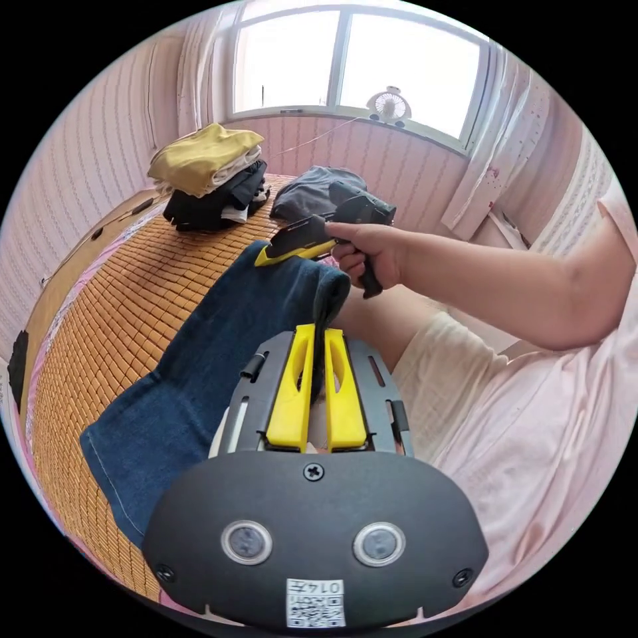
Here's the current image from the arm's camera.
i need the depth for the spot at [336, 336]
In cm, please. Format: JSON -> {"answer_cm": 11.3}
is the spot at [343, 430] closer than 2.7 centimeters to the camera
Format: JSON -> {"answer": false}
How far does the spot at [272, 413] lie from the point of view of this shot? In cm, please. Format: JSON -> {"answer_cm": 6.7}
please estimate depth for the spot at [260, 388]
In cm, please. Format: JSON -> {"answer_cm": 7.5}
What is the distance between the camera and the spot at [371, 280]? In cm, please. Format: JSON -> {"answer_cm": 22.0}
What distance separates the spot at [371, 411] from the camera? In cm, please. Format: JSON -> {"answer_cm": 6.9}
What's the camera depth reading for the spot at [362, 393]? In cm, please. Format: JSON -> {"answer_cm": 7.7}
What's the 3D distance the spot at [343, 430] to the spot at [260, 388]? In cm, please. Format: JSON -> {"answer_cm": 3.9}
